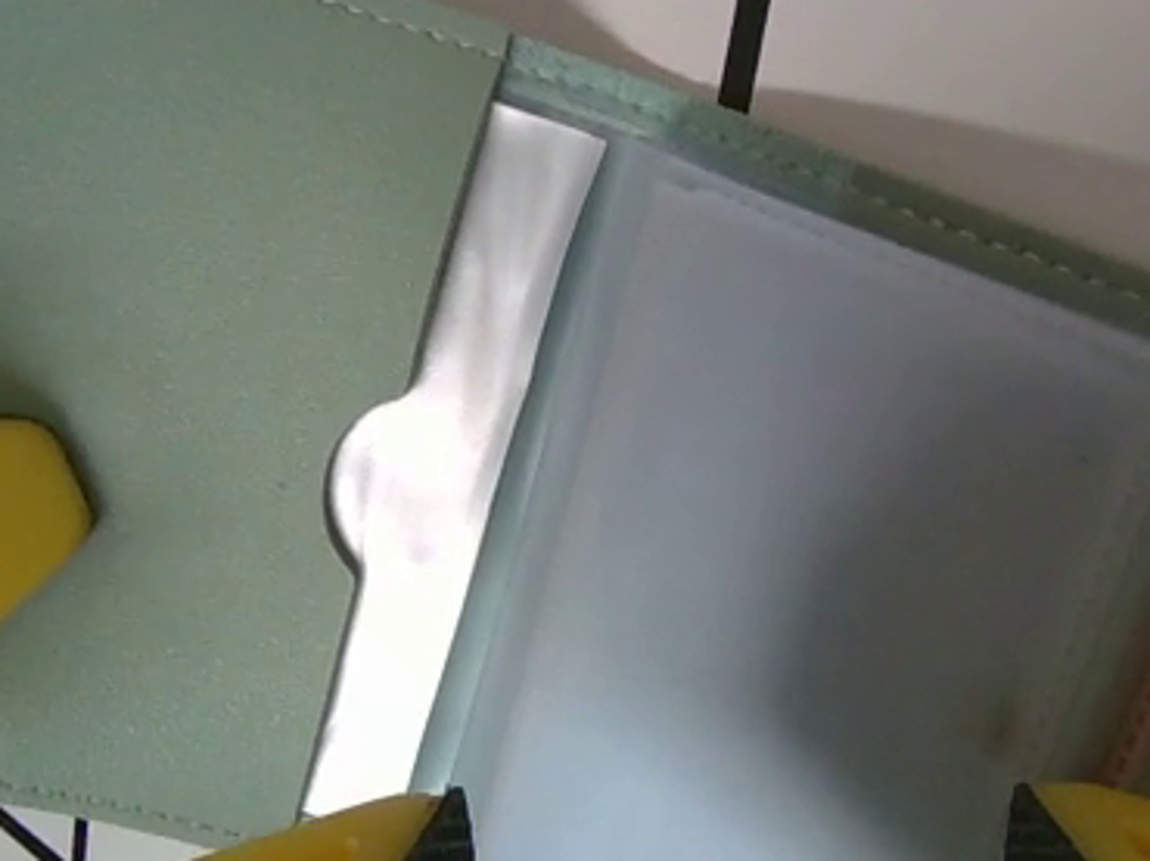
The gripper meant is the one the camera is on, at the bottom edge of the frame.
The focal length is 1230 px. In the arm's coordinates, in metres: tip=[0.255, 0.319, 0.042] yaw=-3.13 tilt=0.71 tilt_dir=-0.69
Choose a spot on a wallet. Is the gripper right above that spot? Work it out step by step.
Wallet: at (769, 505)
Spot straight below the gripper: (837, 791)
Gap right in the image ≈ -0.007 m
Gap up in the image ≈ 0.024 m
Image right, in the arm's axes = (cos(yaw), sin(yaw)) = (cos(-3.13), sin(-3.13)) = (-1.000, -0.012)
Image up, in the arm's axes = (-sin(yaw), cos(yaw)) = (0.012, -1.000)
Move = gap right × image right + gap up × image up = -0.007 × (-1.000, -0.012) + 0.024 × (0.012, -1.000) = (0.007, -0.024) m
New position = tip + move = (0.255, 0.319) + (0.007, -0.024) = (0.262, 0.295) m
Distance to move = √(0.007² + (-0.024)²) = 0.025 m
Lined up (within 0.02 m)? 0.025 ≥ 0.02, so no
